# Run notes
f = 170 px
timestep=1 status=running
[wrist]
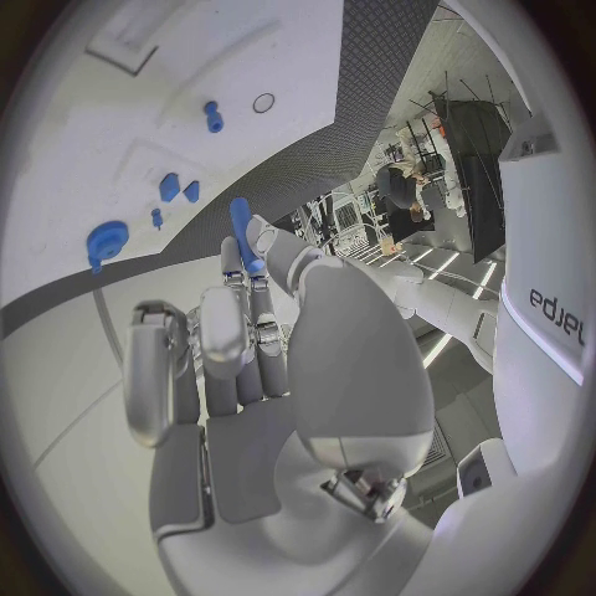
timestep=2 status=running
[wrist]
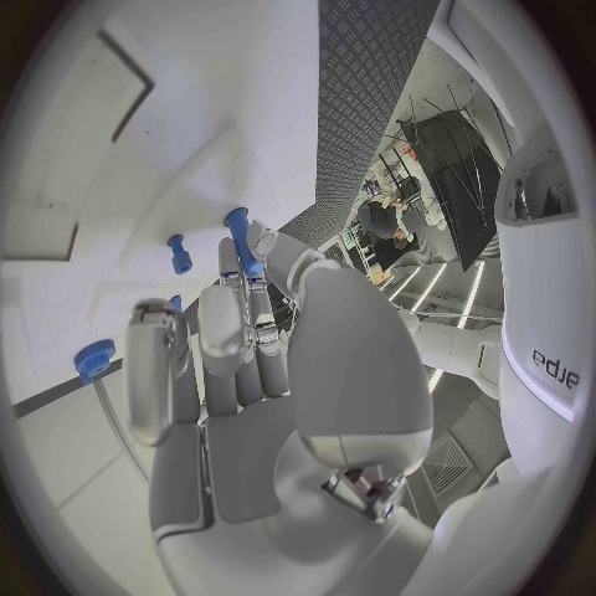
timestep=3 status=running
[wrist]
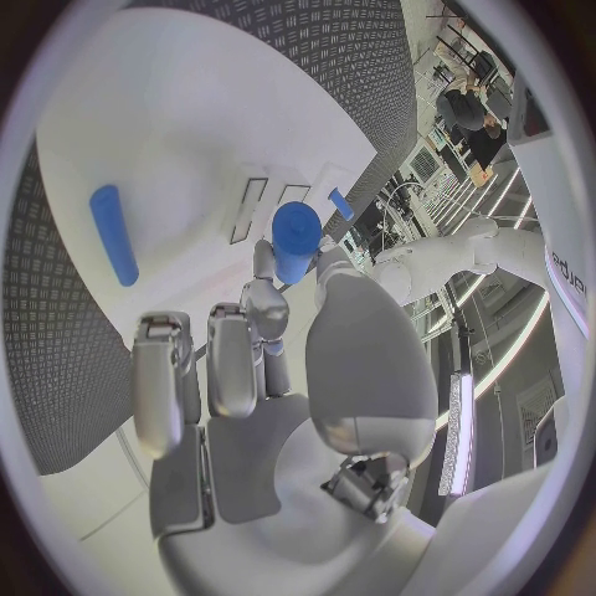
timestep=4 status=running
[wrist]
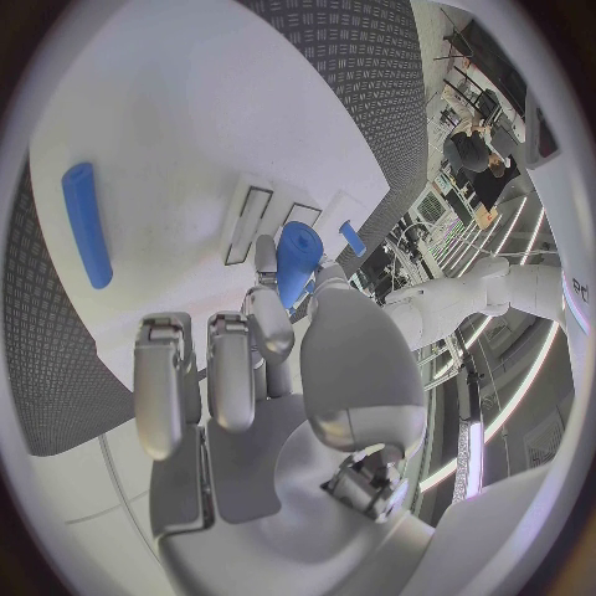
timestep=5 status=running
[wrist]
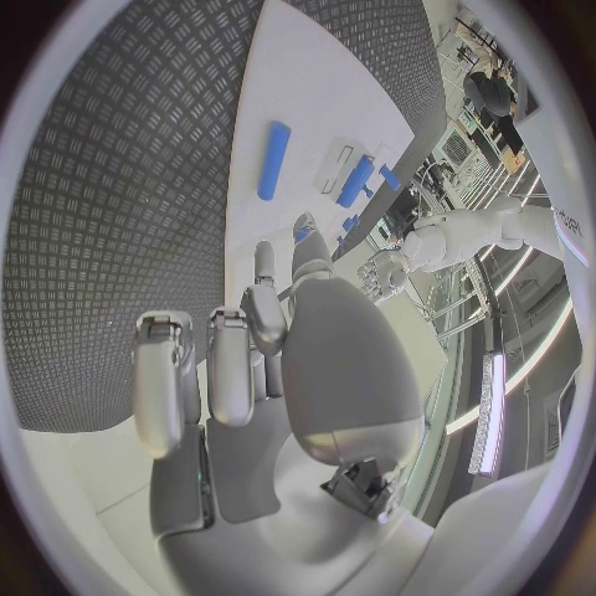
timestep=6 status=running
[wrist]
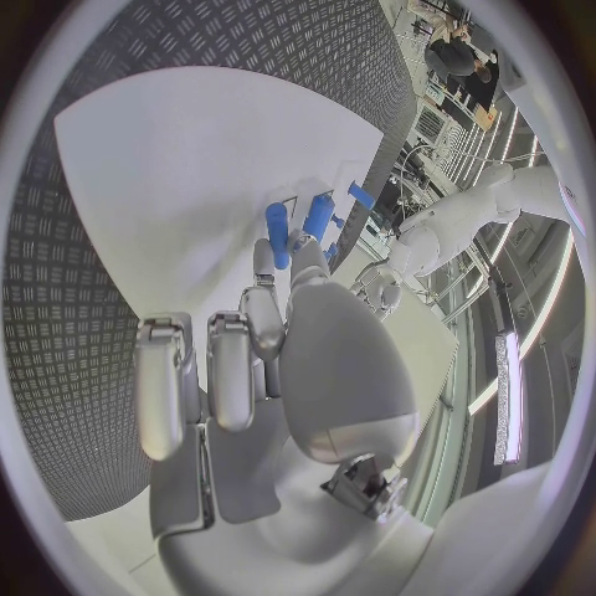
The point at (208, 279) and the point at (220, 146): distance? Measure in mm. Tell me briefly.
Approximately 77 mm.
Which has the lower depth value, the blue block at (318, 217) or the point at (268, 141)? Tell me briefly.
The point at (268, 141), by the look of it.
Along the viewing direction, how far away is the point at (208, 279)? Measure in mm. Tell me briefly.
118 mm.
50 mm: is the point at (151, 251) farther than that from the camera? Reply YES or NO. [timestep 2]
YES
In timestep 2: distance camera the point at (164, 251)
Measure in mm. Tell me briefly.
103 mm.
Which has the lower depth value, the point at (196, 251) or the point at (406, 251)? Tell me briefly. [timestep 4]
The point at (196, 251).
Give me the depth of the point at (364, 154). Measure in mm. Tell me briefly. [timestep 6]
213 mm.
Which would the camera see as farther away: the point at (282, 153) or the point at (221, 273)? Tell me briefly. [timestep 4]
The point at (221, 273) sits farther back.
